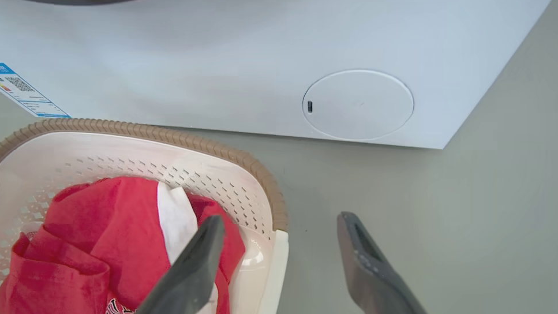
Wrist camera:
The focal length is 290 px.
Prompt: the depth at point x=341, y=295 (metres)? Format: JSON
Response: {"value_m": 0.278}

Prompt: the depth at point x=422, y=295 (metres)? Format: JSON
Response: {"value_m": 0.266}

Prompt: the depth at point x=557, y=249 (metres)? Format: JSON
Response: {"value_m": 0.266}

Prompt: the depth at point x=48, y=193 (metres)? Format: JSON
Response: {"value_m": 0.276}

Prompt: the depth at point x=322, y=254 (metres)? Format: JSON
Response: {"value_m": 0.297}

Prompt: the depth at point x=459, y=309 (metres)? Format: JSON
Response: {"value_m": 0.257}

